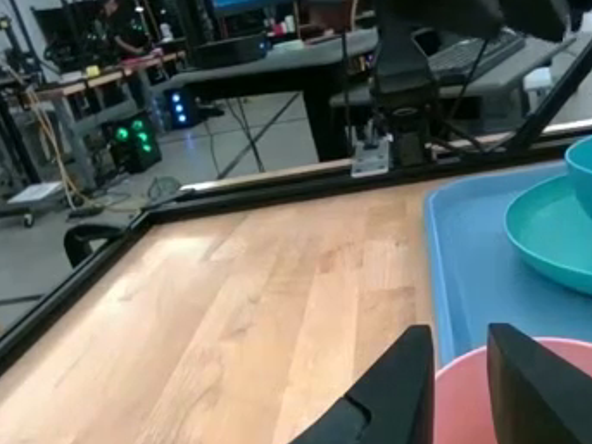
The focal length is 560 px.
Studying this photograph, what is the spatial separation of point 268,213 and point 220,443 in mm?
425

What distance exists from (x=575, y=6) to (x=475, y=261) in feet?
0.778

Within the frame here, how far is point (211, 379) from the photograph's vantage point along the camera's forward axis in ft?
1.399

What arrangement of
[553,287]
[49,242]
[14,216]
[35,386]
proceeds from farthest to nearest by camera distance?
[14,216] → [49,242] → [35,386] → [553,287]

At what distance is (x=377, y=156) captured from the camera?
79.0 cm

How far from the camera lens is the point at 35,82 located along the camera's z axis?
4.283m

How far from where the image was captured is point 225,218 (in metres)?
0.779

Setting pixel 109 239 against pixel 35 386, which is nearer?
pixel 35 386

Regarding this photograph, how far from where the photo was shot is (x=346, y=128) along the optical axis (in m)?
1.140

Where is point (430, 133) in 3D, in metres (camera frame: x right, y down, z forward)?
(0.180, -0.117, 0.731)

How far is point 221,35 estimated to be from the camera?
4.322 ft

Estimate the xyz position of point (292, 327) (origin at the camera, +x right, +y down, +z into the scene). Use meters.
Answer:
(-0.001, 0.087, 0.465)

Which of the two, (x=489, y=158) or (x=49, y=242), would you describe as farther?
(x=49, y=242)

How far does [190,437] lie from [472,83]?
816mm

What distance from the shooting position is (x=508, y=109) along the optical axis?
0.973 metres

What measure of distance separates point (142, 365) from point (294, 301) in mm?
133

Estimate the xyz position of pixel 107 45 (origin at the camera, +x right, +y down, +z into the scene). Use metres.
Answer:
(-1.352, -1.297, 4.507)

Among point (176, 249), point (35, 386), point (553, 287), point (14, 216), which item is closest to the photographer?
point (553, 287)

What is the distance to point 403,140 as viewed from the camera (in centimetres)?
73.1

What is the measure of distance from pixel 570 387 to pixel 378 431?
28 mm

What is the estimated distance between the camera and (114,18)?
4513 millimetres

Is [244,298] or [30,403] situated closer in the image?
[30,403]

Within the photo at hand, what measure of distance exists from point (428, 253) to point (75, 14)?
178.22 inches
